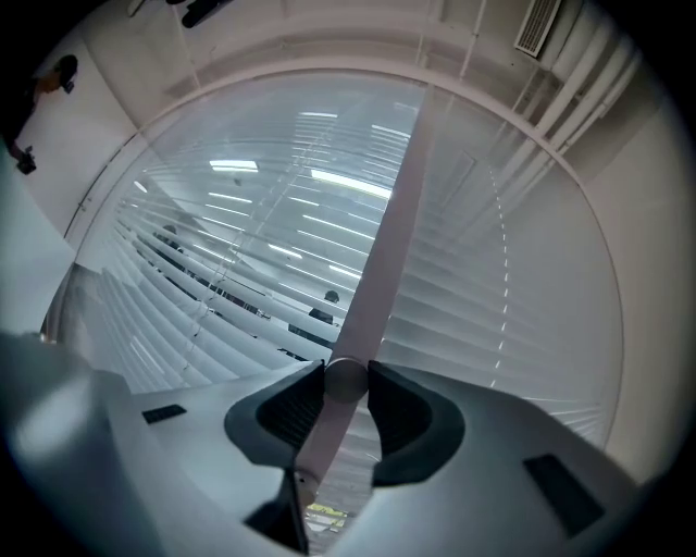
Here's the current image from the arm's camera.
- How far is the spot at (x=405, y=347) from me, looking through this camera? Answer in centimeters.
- Approx. 12.6 centimeters
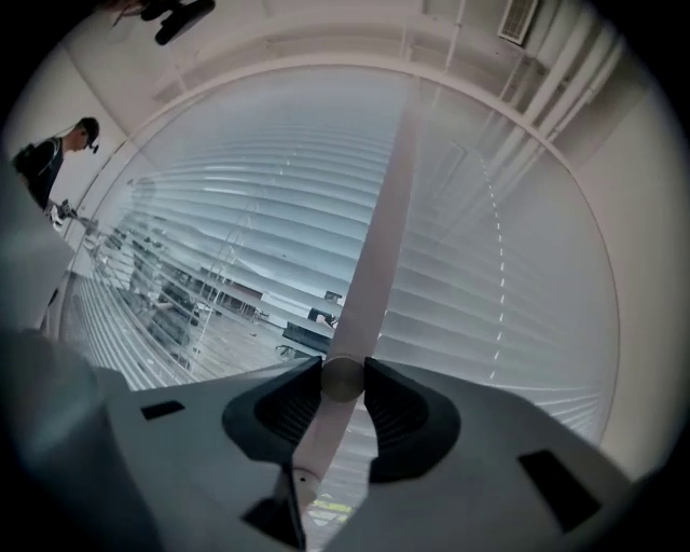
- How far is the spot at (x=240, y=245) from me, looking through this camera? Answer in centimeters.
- Approx. 16.5 centimeters
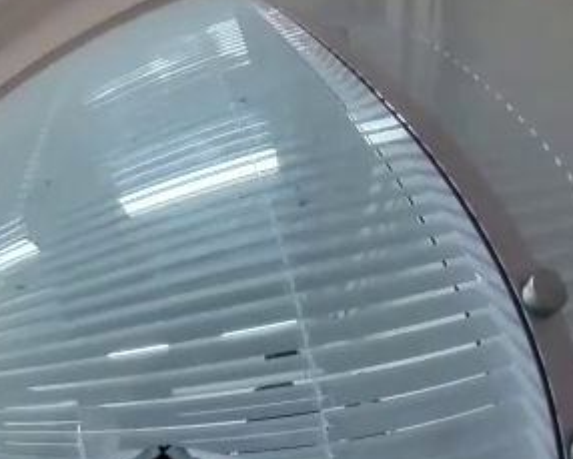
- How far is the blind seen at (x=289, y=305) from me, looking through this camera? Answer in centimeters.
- Approx. 22.0 centimeters
